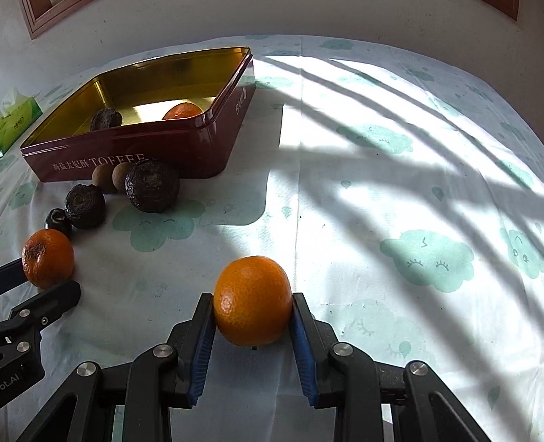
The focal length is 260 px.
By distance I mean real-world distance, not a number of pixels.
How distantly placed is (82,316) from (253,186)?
143 millimetres

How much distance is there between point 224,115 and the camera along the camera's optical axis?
6.90 inches

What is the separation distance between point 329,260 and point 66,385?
13.5 cm

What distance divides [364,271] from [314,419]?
8.2 cm

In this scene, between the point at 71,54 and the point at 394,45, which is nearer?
the point at 394,45

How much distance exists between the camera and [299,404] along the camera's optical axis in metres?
0.10

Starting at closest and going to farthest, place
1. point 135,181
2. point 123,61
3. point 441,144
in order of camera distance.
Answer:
point 135,181
point 441,144
point 123,61

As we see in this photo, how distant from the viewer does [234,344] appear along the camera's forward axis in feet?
0.34

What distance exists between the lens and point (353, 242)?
0.15 metres

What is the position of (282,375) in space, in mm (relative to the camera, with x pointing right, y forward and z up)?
(6, 103, -70)

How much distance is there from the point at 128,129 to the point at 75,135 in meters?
0.06

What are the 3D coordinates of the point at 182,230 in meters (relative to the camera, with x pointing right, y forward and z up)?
(-0.056, 0.157, -0.006)

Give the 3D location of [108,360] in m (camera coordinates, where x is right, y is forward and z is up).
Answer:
(-0.088, 0.105, -0.075)

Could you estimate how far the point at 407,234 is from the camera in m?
0.15

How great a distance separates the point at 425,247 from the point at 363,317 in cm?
6.5

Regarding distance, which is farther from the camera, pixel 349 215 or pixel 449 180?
pixel 449 180

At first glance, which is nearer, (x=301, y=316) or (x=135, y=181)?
(x=301, y=316)

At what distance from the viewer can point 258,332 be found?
0.318 ft

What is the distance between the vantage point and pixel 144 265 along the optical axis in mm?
142

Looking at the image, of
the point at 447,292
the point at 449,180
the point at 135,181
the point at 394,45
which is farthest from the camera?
the point at 394,45

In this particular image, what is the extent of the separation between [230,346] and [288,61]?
0.39 metres

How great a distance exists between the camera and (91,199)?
15.4cm

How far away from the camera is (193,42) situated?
0.56m
